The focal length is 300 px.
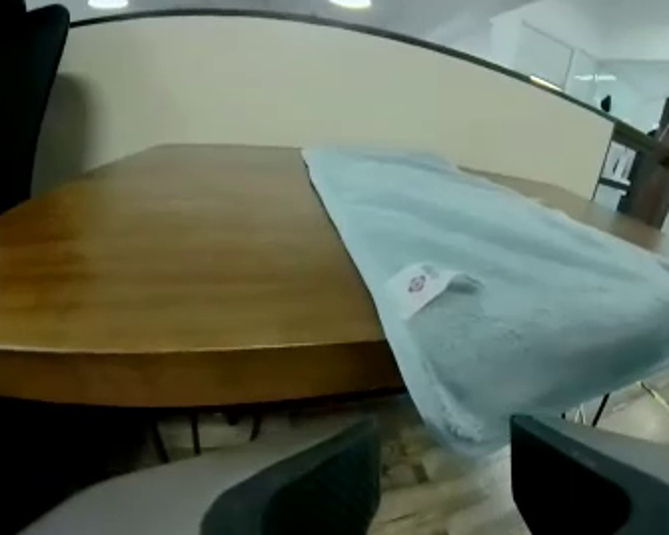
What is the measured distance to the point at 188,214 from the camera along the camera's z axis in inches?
9.30

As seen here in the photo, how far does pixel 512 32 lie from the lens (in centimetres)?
240.7

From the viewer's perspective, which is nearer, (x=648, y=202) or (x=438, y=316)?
(x=438, y=316)

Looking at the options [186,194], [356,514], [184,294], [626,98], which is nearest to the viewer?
[356,514]

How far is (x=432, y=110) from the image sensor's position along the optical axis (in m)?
0.612

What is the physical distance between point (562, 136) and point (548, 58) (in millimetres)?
3389

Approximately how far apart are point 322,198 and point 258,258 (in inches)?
4.77

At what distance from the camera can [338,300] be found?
0.485ft

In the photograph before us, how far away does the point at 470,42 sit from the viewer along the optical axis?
110.78 inches

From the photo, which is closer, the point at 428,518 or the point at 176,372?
the point at 176,372

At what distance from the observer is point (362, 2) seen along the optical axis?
10.353ft

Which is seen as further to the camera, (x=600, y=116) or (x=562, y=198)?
(x=600, y=116)

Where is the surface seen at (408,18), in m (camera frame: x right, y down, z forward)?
(0.798, -3.668, 3.652)

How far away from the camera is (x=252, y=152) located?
1.744ft

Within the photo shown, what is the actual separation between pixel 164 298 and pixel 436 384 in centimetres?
12.1

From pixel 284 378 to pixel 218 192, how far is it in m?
0.226

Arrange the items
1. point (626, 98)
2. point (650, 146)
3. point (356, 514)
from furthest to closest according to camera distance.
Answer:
point (626, 98) > point (650, 146) > point (356, 514)

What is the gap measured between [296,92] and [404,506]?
981mm

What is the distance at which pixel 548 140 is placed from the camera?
25.25 inches

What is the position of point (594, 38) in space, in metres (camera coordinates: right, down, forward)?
(2.854, -2.939, 2.219)

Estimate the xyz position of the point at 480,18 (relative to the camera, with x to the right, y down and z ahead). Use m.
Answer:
(1.380, -2.843, 2.542)

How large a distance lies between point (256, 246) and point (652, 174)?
1506 millimetres

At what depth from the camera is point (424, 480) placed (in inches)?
27.14
